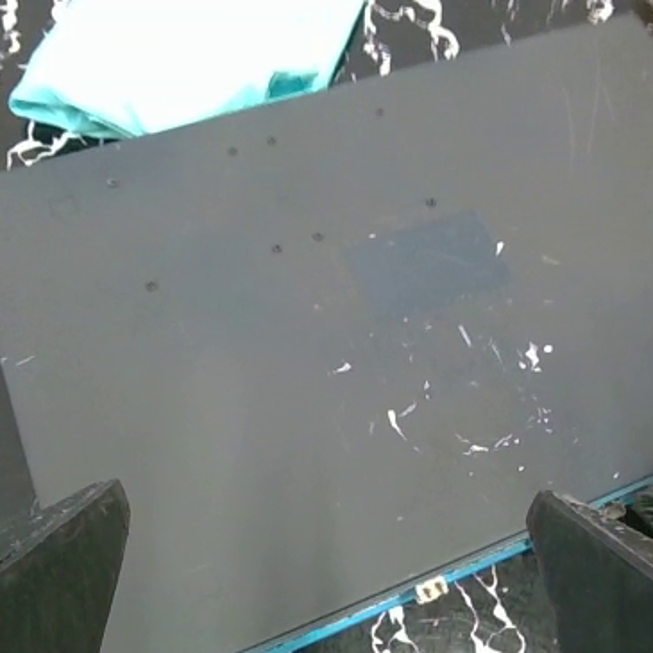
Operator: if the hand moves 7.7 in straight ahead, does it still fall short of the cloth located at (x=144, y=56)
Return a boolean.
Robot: true
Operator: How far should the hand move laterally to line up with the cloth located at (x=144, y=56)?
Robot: 125 mm left
